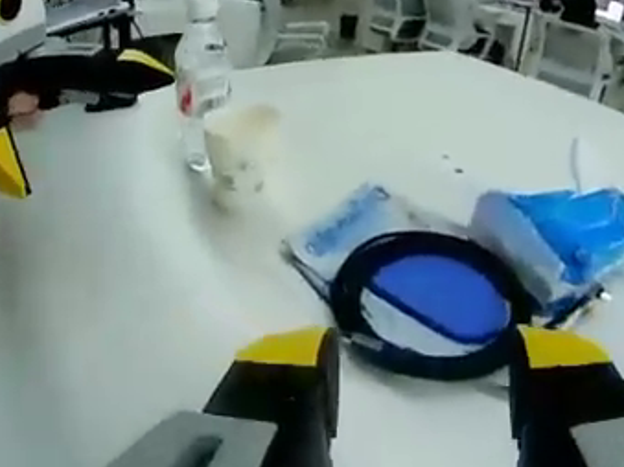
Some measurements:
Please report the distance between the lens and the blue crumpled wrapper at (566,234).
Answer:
0.230 m
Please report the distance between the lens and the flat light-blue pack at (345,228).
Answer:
0.312 m
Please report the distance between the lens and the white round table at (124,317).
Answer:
0.257 m
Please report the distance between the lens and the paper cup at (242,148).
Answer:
0.306 m
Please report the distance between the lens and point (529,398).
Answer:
0.071 m
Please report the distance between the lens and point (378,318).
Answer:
0.253 m
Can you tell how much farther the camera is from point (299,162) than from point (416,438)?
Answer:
0.246 m
